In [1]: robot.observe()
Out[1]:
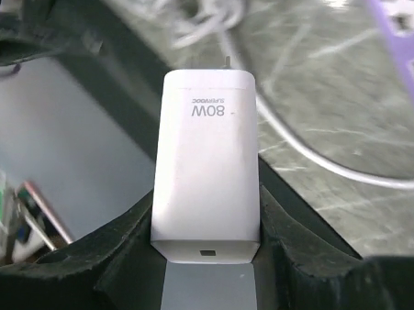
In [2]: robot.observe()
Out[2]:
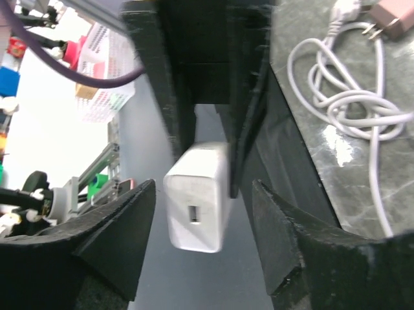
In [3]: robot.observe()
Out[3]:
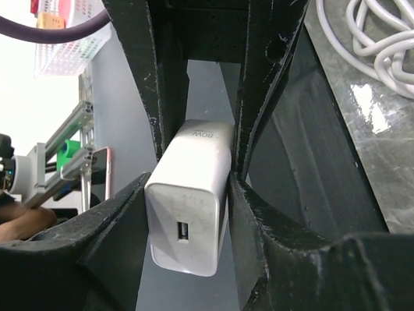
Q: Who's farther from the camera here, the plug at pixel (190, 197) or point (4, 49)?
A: Point (4, 49)
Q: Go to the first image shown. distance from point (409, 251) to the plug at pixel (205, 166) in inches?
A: 10.4 in
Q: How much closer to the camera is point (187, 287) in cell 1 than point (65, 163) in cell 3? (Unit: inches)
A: 9.1 in
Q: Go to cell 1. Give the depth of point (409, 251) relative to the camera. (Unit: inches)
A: 11.6 in
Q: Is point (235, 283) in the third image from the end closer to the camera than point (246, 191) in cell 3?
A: No
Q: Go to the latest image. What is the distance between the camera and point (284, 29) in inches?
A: 4.3 in
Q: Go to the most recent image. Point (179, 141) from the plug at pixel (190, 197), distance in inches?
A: 1.4 in
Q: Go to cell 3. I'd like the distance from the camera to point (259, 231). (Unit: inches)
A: 3.2 in
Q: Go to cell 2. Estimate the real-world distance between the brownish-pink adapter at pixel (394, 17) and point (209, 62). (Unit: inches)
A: 9.4 in
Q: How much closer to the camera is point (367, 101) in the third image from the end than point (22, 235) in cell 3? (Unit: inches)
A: 25.7 in
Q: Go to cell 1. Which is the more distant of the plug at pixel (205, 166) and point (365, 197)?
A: Point (365, 197)
